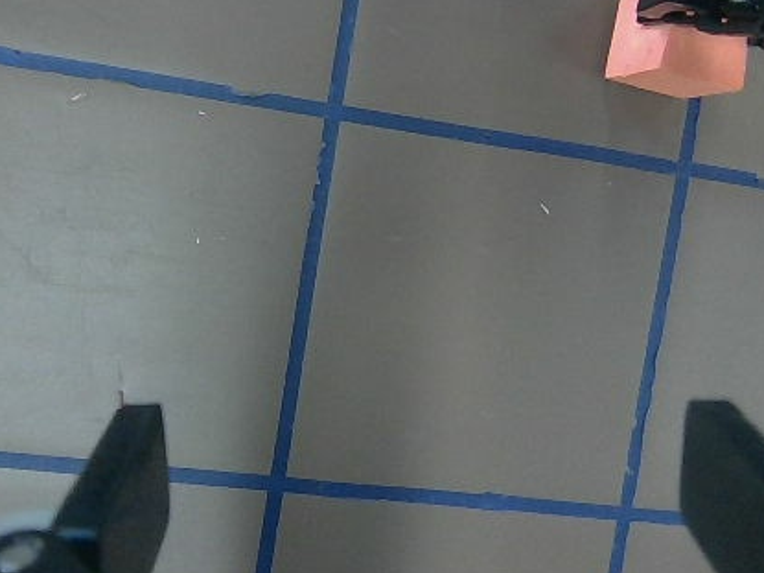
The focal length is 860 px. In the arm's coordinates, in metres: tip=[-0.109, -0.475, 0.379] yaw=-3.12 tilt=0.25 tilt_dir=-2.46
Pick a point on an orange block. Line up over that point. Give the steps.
Orange block: at (680, 61)
Where the gripper would land: (273, 243)
Error right in the picture ≈ 0.233 m
Error up in the picture ≈ 0.105 m
Picture right, in the arm's axes = (cos(yaw), sin(yaw)) = (cos(-3.12), sin(-3.12)) = (-1.000, -0.022)
Picture up, in the arm's axes = (-sin(yaw), cos(yaw)) = (0.022, -1.000)
Move = error right · picture right + error up · picture up = 0.233 · (-1.000, -0.022) + 0.105 · (0.022, -1.000) = (-0.231, -0.110) m
New position = tip + move = (-0.109, -0.475) + (-0.231, -0.110) = (-0.340, -0.585) m
Distance to move = √((-0.231)² + (-0.110)²) = 0.256 m
Already lined up (within 0.02 m)? 0.256 ≥ 0.02, so no
